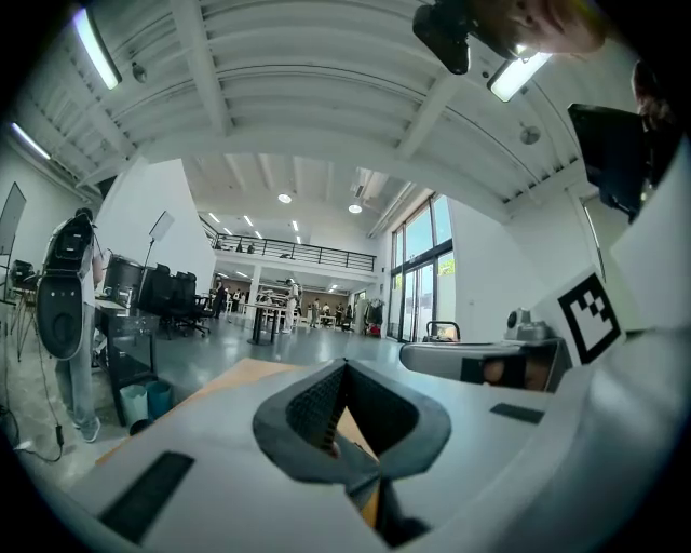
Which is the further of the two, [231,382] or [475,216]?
[475,216]

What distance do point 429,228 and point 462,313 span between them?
3.040m

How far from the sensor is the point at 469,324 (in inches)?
101.54

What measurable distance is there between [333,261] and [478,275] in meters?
5.562

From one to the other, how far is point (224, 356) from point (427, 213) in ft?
21.051

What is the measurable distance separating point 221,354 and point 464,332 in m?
4.307

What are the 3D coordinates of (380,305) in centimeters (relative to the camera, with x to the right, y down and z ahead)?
(149.0, 98.1, 651.5)

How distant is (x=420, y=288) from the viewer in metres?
4.870

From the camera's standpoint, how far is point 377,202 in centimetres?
636.2

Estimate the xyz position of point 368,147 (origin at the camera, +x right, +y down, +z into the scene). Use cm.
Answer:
(27.4, -150.4, 150.6)

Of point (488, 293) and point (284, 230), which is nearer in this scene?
point (488, 293)

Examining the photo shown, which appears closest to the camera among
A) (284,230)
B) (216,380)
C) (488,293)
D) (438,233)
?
(216,380)

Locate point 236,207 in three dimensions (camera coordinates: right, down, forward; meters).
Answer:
(-4.904, -3.367, 6.268)

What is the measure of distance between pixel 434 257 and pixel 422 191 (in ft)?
7.232

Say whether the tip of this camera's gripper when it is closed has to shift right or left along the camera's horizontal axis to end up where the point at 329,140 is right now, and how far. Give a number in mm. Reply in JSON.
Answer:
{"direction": "left", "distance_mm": 165}

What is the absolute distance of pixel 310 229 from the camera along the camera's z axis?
7.197m

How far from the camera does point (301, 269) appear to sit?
6945mm

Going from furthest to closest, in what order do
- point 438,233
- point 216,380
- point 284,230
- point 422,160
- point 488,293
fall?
1. point 284,230
2. point 438,233
3. point 488,293
4. point 422,160
5. point 216,380

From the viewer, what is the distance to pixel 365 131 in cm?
140.9

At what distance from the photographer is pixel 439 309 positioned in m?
3.868

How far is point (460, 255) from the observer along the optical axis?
303.0 centimetres

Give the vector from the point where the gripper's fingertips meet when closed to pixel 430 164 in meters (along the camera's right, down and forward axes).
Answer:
(1.044, -1.483, 1.487)

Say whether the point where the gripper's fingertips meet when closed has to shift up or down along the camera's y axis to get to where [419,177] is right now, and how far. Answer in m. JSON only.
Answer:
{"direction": "up", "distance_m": 1.284}

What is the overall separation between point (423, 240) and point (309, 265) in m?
4.673

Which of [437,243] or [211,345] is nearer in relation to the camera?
[211,345]

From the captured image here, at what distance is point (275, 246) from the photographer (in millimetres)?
7076

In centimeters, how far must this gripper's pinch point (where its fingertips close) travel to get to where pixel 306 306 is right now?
751.7
